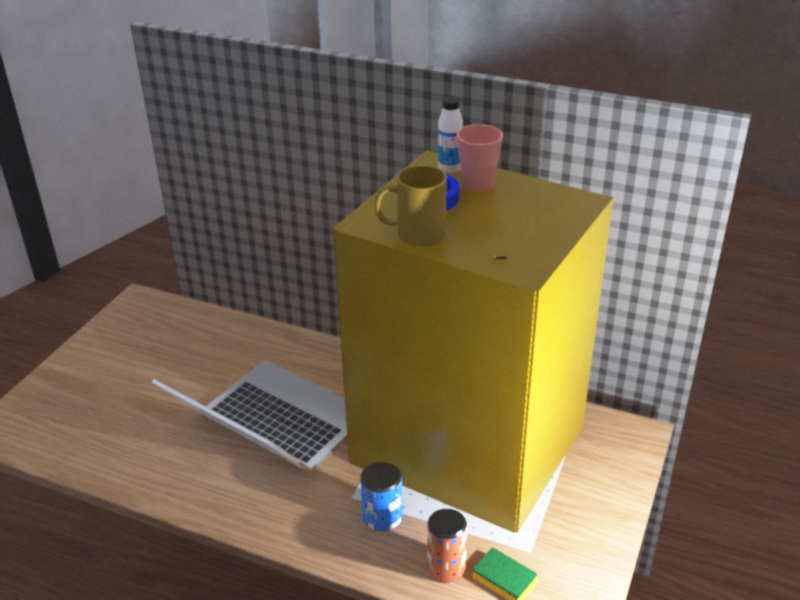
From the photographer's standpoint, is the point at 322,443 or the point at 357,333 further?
the point at 322,443

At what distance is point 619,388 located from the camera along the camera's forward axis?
7.166ft

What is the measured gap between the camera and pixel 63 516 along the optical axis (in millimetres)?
2690

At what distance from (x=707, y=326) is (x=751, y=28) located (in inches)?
52.93

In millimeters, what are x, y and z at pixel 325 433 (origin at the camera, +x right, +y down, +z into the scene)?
(-151, 270, 1913)

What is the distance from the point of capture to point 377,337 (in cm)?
162.6

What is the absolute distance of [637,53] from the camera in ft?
13.906

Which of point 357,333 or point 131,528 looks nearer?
point 357,333

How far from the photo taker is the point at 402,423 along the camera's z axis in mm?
1713

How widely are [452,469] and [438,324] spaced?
1.051 feet

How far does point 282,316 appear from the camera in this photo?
250.3 centimetres

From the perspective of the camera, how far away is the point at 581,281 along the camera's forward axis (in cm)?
158.9

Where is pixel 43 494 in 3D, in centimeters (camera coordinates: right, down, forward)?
(-104.0, 56.8, 275.9)

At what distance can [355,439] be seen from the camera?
181.1 centimetres

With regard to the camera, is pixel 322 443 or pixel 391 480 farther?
pixel 322 443

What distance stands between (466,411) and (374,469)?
0.215 metres

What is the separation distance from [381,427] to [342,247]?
382 mm
